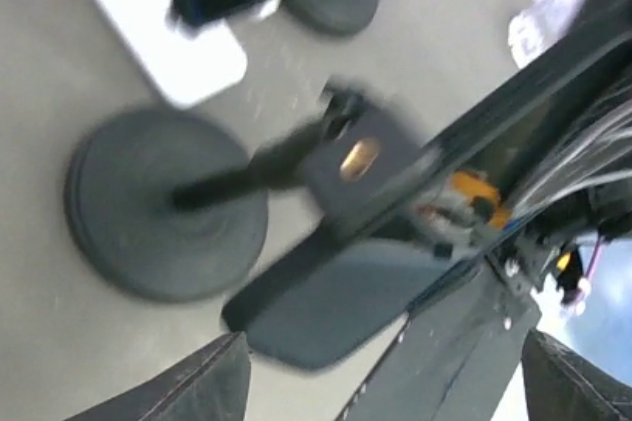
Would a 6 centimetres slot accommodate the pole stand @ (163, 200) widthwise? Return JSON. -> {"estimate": false}
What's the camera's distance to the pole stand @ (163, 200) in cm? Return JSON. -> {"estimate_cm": 33}
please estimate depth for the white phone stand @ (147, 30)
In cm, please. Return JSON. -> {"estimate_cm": 35}
